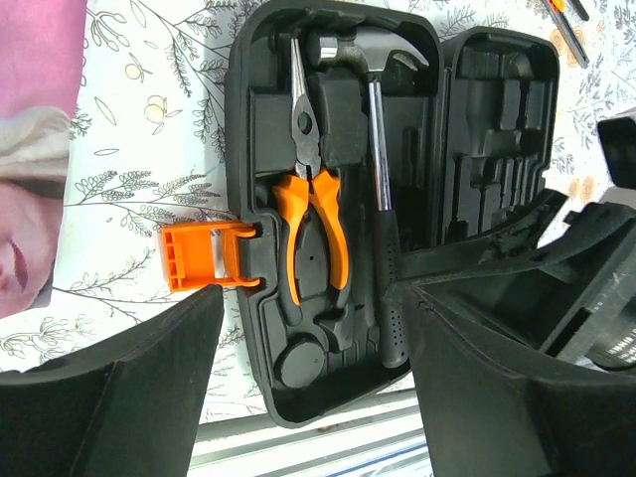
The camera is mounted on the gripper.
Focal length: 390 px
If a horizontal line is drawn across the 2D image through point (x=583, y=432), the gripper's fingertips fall above it.
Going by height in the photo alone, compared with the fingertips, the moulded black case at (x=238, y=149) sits higher.
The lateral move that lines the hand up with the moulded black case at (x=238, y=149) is 1.4 in left.
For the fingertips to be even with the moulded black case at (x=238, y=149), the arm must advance 2.9 in.
